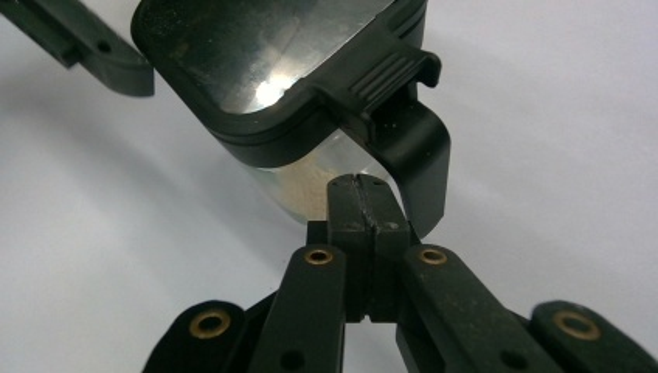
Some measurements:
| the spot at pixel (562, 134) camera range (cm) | 15.3 |
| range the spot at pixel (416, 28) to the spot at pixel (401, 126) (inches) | 1.1 |
